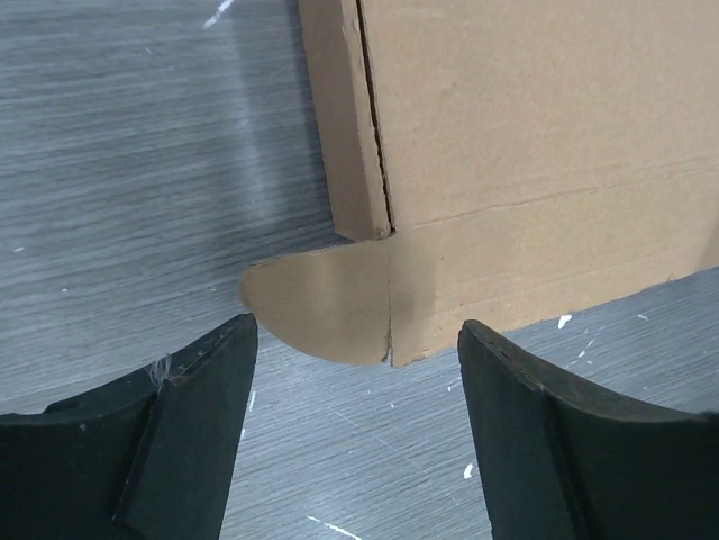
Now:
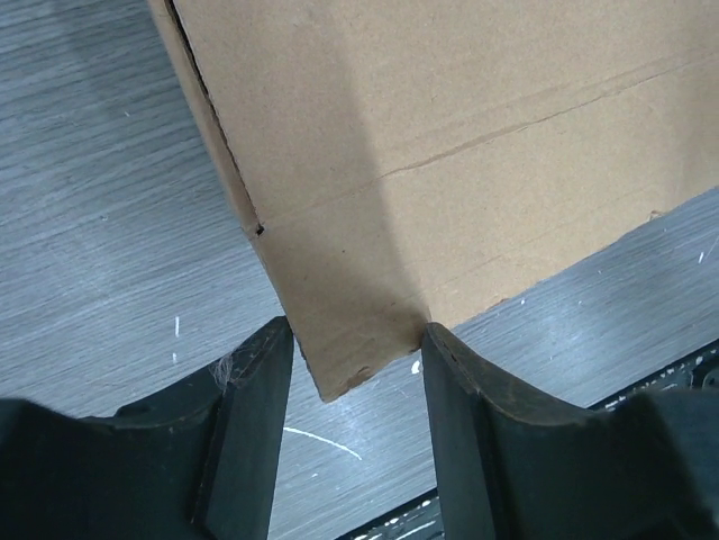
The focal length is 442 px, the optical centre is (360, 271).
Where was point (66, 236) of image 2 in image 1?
[176, 302]
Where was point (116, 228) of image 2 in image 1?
[220, 299]
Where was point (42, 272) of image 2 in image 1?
[146, 333]
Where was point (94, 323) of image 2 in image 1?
hidden
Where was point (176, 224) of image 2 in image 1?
hidden
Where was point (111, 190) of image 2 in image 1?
[224, 264]
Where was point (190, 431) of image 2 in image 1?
on the gripper
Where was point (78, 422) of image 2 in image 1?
on the gripper
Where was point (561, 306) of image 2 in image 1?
hidden
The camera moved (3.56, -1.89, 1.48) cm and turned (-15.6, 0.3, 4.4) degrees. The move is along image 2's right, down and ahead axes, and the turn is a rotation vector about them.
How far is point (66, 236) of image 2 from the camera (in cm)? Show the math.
In image 1: (176, 302)
Lens distortion: small
Corrected for the turn = (176, 302) rotated by (15.6, -0.3, -4.4) degrees = (169, 195)
Shift in x = 169 − 66 = 103 px
Pixels from centre = 169 − 360 = -191 px
Depth = (focal length × move right − pixels from centre × move ahead) ÷ shift = (442 × 3.56 − (-191) × 1.48) ÷ 103 = (1573.52 − (-282.68)) ÷ 103 = 1856.2 ÷ 103 = 18.0 cm
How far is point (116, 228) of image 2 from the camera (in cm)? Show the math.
In image 1: (220, 299)
Lens distortion: small
Corrected for the turn = (220, 299) rotated by (15.6, -0.3, -4.4) degrees = (213, 188)
Shift in x = 213 − 116 = 97 px
Pixels from centre = 213 − 360 = -147 px
Depth = (focal length × move right − pixels from centre × move ahead) ÷ shift = (442 × 3.56 − (-147) × 1.48) ÷ 97 = (1573.52 − (-217.56)) ÷ 97 = 1791.08 ÷ 97 = 18.5 cm
